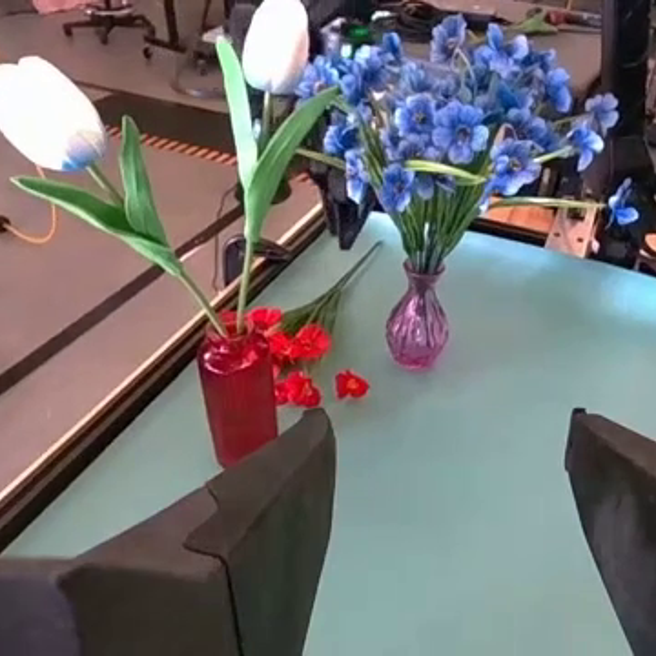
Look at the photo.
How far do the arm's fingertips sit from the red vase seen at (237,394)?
I'd put it at 13 in.

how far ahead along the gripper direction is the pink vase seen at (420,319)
Approximately 17 in.

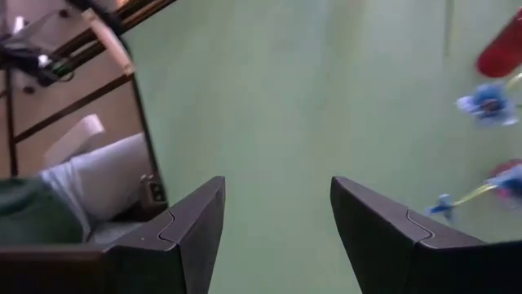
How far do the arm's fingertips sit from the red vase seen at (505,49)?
I'd put it at 17 in.

